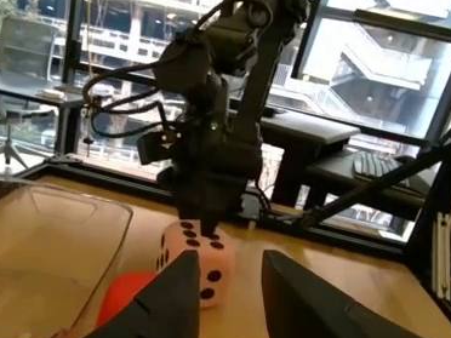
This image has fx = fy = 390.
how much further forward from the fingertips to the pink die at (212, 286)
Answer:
281 millimetres
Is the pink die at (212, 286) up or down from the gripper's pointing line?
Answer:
down
